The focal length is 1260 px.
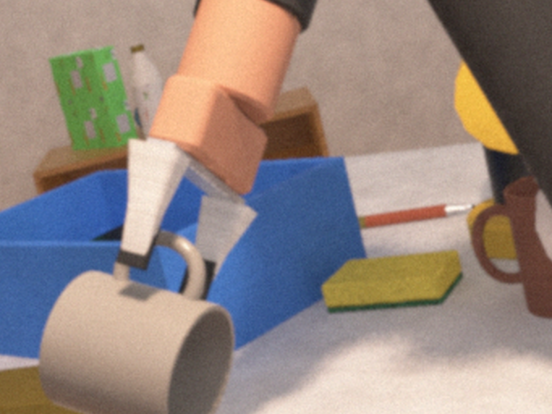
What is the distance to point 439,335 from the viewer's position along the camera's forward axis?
1042mm

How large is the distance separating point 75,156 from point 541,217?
195.2 cm

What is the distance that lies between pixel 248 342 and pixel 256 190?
22.8 centimetres

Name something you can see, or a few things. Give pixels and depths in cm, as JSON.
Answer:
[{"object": "mug", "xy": [136, 350], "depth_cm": 73.4}, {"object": "sponge", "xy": [394, 282], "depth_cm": 112.4}]

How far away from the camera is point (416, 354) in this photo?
101.1 centimetres

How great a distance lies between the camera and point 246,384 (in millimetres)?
1035

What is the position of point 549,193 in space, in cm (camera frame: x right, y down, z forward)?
(16.8, -0.9, 78.1)

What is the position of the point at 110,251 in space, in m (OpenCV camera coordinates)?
(-0.145, 0.039, 1.098)

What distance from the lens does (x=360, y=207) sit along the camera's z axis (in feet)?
4.998

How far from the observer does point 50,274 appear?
1.170 metres

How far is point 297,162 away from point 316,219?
8.3 cm

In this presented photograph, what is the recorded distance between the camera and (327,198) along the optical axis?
1.217 m

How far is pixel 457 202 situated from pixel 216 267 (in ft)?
2.148

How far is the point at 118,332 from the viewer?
2.434ft

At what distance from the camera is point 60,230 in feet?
4.713
